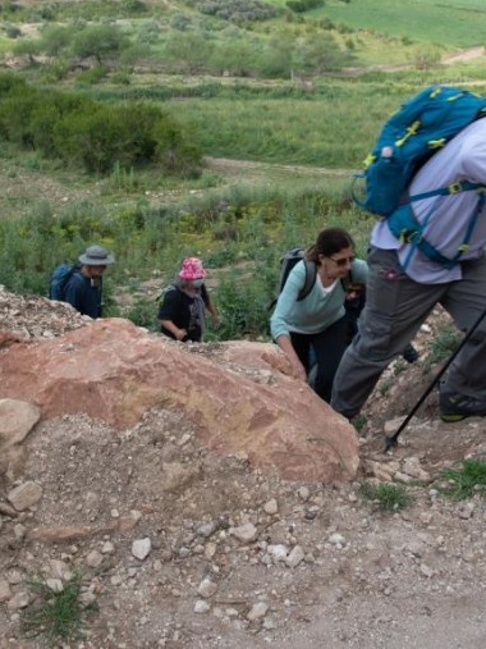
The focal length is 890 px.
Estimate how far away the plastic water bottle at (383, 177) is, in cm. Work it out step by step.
Endpoints: (385, 145), (383, 217)
Real size ≈ 33.5 cm
Size in pixels = √((385 - 383)² + (217 - 145)²) = 72 px
Depth = focal length · real size / size in pixels = 890 · 33.5 / 72 = 414.1 cm
